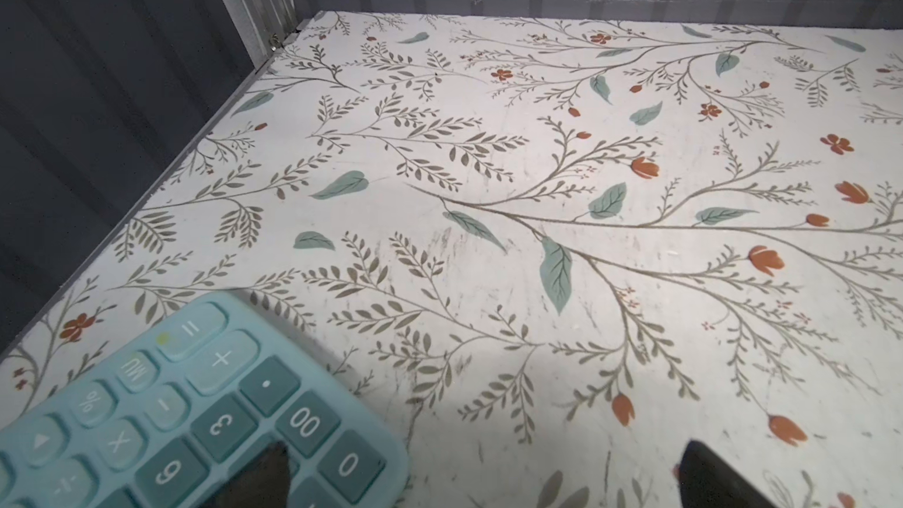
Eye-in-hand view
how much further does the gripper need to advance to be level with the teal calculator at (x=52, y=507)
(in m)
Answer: In the gripper's forward direction, the gap from the tips to the teal calculator at (x=52, y=507) measures 0.010 m.
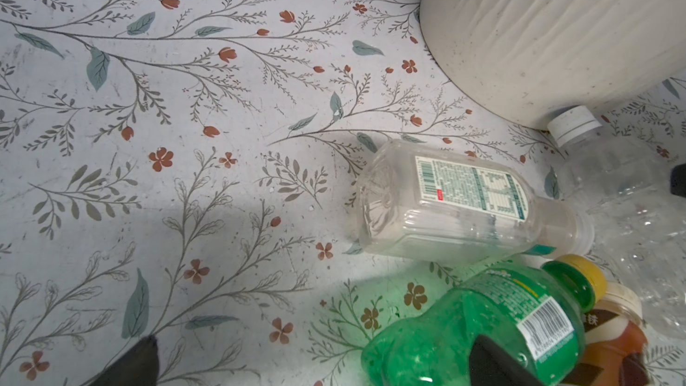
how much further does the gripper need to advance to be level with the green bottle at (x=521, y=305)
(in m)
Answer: In the gripper's forward direction, the gap from the tips to the green bottle at (x=521, y=305) measures 0.054 m.
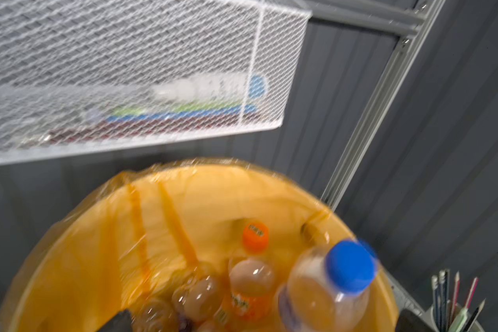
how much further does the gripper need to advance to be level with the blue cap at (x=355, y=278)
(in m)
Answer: In the gripper's forward direction, the gap from the tips to the blue cap at (x=355, y=278) measures 0.097 m.
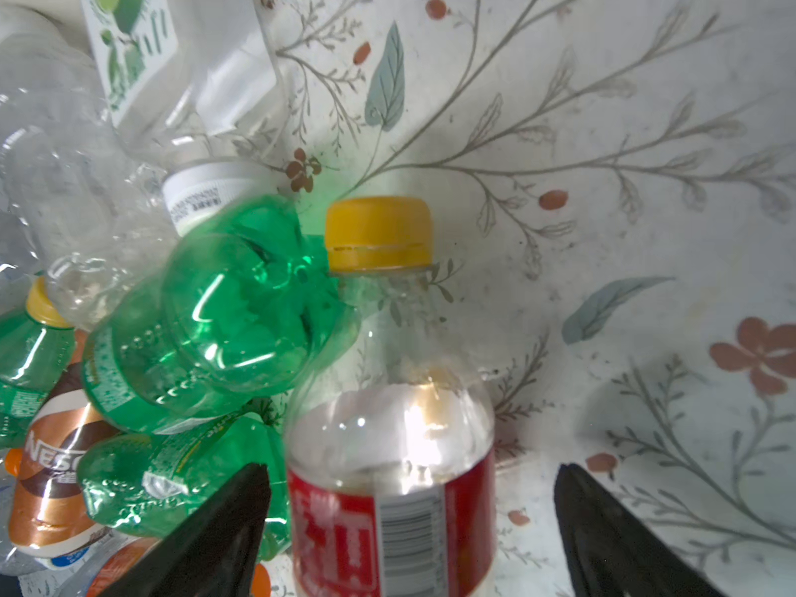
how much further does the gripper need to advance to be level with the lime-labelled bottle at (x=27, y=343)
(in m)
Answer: In the gripper's forward direction, the gap from the tips to the lime-labelled bottle at (x=27, y=343) measures 0.109 m.
